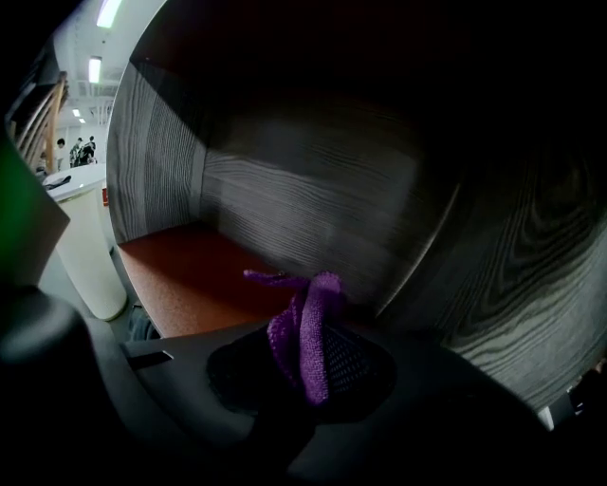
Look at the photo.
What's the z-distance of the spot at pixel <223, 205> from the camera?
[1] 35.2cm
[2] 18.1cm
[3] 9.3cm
[2]

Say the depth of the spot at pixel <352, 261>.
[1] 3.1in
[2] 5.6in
[2]

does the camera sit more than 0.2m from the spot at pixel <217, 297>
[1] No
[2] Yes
[1]

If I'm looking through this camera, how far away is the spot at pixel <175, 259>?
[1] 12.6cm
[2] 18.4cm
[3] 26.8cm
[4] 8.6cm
[1]

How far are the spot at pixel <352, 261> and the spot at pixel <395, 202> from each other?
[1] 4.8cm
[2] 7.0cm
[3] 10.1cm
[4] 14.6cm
[2]

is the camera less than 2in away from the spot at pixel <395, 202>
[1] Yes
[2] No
[2]

